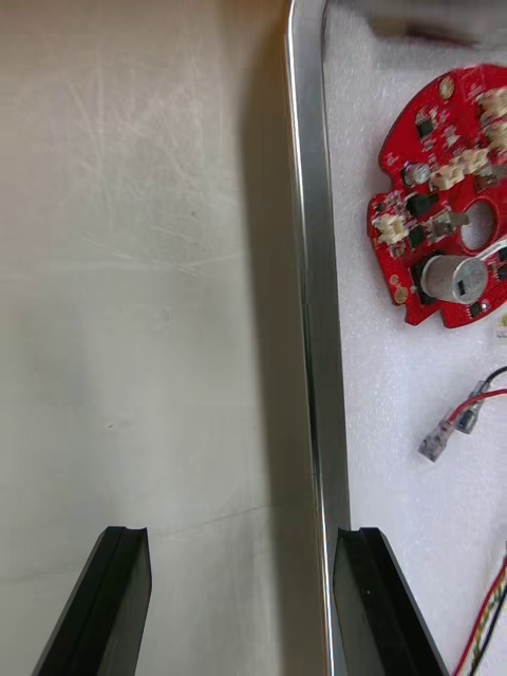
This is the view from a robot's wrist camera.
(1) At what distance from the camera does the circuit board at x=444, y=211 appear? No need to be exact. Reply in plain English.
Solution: Roughly 16 centimetres.
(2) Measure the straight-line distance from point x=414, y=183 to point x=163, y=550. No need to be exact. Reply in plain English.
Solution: The distance is about 16 centimetres.
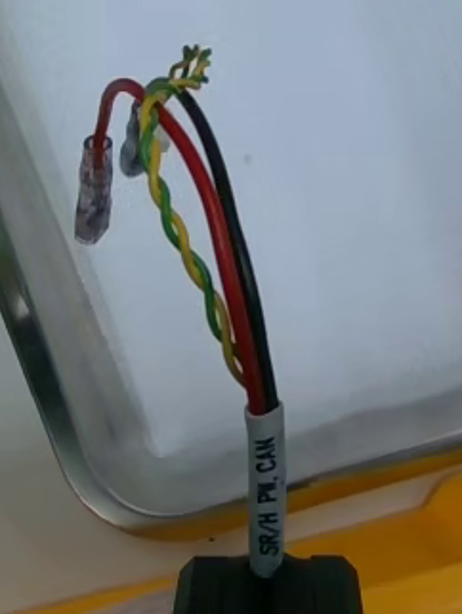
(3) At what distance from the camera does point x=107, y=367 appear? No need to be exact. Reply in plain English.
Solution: Roughly 29 centimetres.
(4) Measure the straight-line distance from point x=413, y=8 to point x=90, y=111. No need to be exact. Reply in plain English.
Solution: The distance is about 12 centimetres.
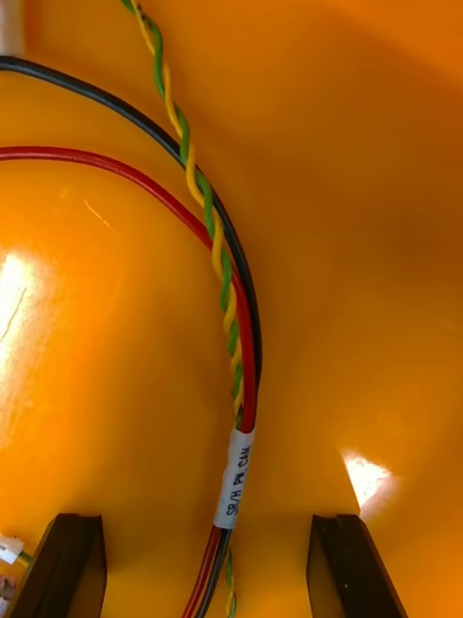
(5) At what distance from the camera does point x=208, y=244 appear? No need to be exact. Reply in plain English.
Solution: Roughly 8 centimetres.
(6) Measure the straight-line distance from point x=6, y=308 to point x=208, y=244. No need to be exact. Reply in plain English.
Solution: The distance is about 4 centimetres.
